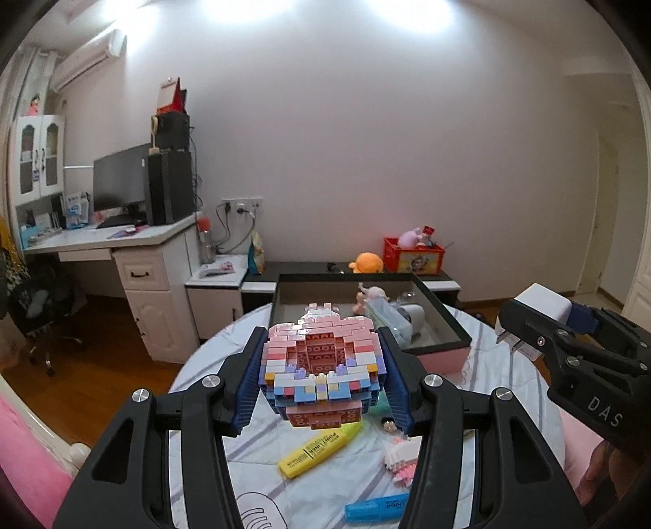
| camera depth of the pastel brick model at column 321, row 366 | 0.110 metres |
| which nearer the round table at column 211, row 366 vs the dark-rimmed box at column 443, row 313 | The round table |
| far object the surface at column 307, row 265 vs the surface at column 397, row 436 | The surface at column 307, row 265 |
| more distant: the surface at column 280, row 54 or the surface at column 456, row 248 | The surface at column 456, row 248 |
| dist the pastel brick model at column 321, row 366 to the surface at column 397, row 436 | 0.198 metres |
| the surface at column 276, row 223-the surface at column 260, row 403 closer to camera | The surface at column 260, row 403 |
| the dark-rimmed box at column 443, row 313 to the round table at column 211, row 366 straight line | 0.367 metres |
